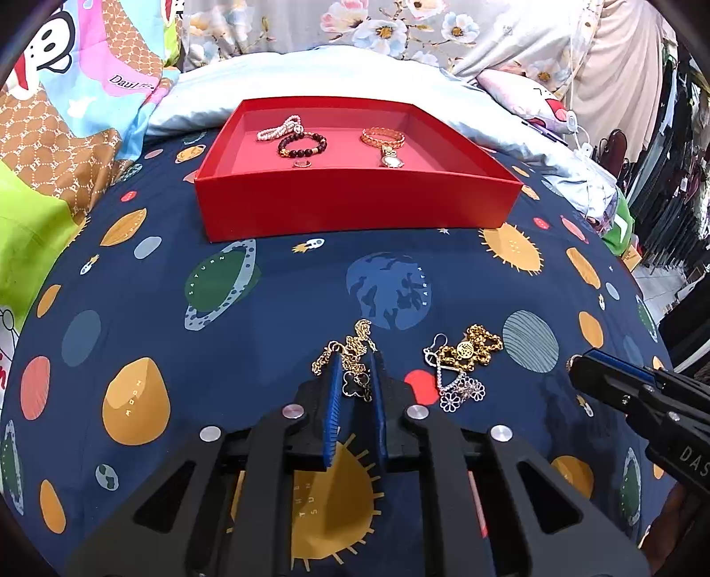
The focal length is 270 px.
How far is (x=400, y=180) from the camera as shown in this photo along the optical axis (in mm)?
162

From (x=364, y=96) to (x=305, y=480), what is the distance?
18.87 inches

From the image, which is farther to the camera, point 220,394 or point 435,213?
point 435,213

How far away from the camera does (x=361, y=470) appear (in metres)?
0.10

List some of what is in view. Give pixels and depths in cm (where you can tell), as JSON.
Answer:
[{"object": "red tray", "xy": [355, 209], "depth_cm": 17.4}, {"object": "dark bead bracelet", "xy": [303, 147]}, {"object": "gold chain", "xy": [473, 349]}, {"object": "black clover pendant", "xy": [356, 385], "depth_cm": 12.3}, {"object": "pale blue pillow", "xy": [311, 84], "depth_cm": 39.8}, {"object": "pearl bracelet", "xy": [280, 130]}]

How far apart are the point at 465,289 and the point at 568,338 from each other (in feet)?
0.31

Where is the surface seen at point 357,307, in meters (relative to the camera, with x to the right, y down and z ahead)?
(0.001, 0.011, 0.150)

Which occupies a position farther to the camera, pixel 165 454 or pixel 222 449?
pixel 165 454

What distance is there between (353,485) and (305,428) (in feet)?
0.15

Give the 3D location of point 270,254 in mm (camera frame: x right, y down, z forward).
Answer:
(-53, -21, 166)

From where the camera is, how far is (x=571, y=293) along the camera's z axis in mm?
187

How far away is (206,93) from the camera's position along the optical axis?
33.1cm

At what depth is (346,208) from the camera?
17.2 centimetres

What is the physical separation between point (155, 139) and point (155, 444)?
1.375ft

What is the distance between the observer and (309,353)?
12.9 centimetres

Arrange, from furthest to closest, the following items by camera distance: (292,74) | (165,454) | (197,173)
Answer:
(292,74) → (197,173) → (165,454)

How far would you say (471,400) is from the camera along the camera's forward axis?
123 mm

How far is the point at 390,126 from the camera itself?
0.35 metres
